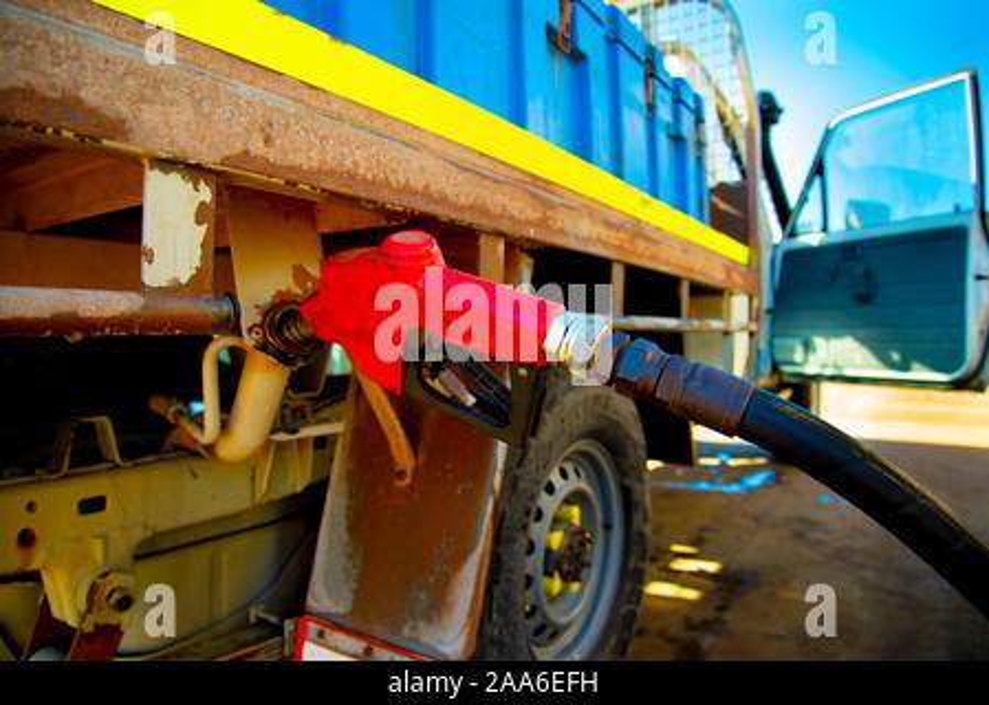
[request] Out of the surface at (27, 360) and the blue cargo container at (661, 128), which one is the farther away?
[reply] The blue cargo container at (661, 128)
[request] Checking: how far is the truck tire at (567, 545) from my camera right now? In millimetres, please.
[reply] About 1771 millimetres
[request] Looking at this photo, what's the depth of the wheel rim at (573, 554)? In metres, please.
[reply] About 1.779 metres
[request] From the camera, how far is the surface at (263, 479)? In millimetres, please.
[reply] About 1763 millimetres
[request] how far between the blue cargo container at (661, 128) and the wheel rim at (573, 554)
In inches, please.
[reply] About 46.3 inches
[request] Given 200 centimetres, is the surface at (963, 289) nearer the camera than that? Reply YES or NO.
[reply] NO
